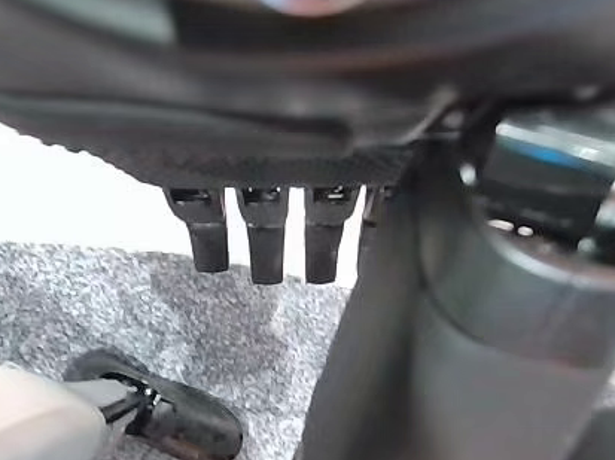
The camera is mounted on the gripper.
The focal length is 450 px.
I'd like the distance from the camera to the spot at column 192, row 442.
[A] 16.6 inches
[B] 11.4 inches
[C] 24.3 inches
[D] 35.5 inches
A

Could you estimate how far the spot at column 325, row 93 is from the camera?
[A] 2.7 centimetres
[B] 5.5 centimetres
B

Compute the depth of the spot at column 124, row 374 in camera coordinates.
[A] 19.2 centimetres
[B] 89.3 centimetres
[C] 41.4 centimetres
C

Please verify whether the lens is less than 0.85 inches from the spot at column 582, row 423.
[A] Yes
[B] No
B

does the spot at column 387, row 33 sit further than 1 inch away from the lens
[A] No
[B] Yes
B

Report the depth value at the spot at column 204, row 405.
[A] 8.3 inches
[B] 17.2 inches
B

